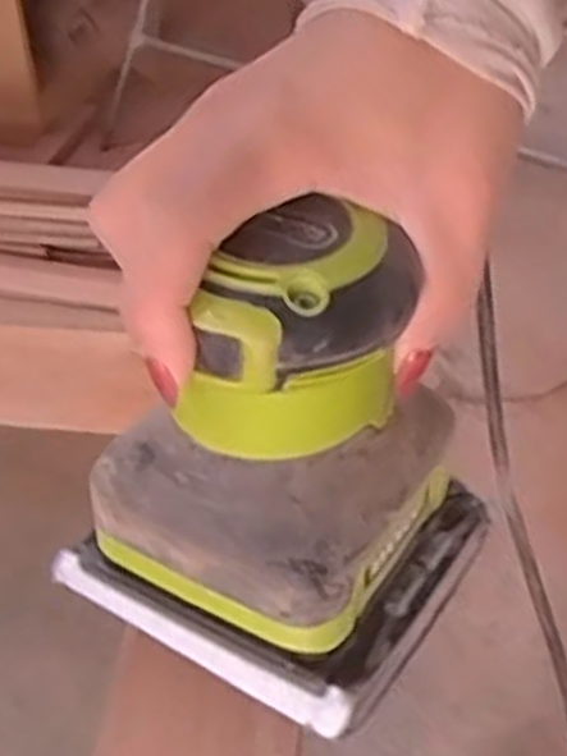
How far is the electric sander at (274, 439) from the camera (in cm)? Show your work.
Edge pixels: (402, 226), (166, 648)
Physical size ≈ 13.9 cm
Size in pixels = sqrt((402 - 166)^2 + (648 - 226)^2) = 484 px
Focal length ≈ 1010 px
Depth = focal length * physical size / size in pixels = 1010 * 13.9 / 484 = 29.0 cm
